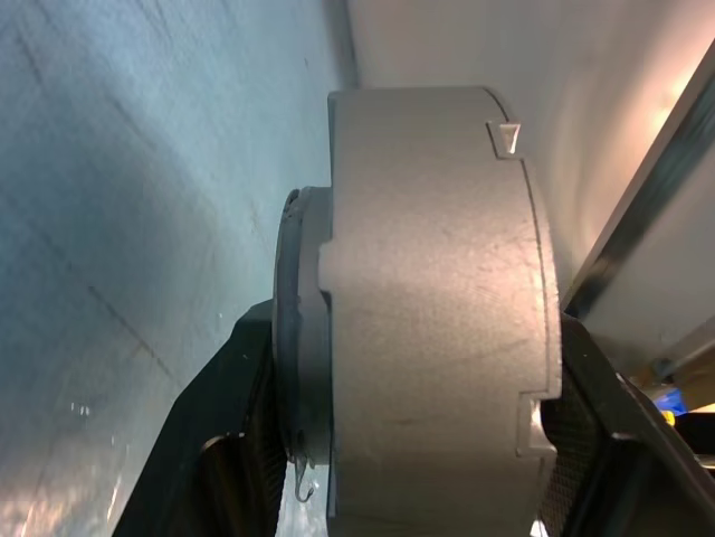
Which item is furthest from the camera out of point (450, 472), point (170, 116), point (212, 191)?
point (212, 191)

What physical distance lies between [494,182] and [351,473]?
0.05 meters

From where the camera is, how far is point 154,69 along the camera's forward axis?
13.6 cm

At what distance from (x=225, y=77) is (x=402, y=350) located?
0.17m

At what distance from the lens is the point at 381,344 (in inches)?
2.34

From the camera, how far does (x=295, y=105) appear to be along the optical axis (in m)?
0.29

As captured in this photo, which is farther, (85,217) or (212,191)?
(212,191)

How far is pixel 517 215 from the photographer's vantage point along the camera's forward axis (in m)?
0.07

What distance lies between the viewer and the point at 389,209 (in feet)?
0.21

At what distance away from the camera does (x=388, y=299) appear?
6.0cm

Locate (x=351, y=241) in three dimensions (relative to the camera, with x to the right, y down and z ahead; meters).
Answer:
(-0.001, -0.004, 0.063)

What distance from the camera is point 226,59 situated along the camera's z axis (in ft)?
0.62

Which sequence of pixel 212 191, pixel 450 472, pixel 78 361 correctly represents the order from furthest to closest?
1. pixel 212 191
2. pixel 78 361
3. pixel 450 472

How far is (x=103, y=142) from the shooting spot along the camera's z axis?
11.2cm

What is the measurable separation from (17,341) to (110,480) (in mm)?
46

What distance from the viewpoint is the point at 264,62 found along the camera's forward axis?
0.773 feet

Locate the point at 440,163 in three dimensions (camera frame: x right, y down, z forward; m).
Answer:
(0.013, -0.017, 0.068)

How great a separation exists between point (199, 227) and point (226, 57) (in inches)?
3.20

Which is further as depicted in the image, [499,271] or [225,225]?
[225,225]

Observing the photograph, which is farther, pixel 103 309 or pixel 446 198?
pixel 103 309

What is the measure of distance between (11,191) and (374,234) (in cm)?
7.6

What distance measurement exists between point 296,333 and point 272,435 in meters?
0.02

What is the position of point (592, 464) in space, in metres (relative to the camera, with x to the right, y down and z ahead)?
(0.033, 0.027, 0.061)
